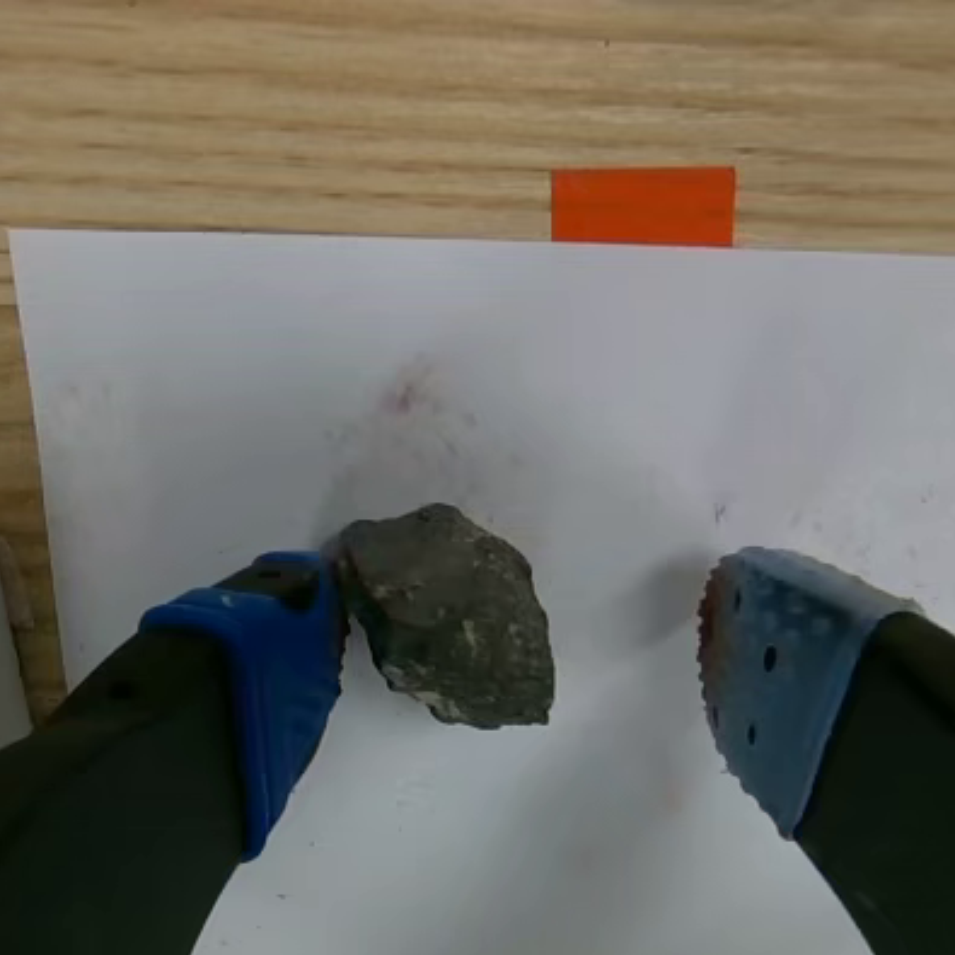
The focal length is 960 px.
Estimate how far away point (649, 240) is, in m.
0.103
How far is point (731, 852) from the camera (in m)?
0.137
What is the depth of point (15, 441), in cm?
10.9
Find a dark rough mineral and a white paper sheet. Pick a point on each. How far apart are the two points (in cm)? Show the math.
Dark rough mineral: pixel (438, 591), depth ≈ 10.6 cm
White paper sheet: pixel (518, 941), depth ≈ 14.3 cm
Gap in the image plane ≈ 5.4 cm
Depth gap = 14.3 - 10.6 = 3.7 cm
Straight-line distance = √(gap in the image plane² + depth gap²) = √(5.4² + 3.7²) = 6.5 cm
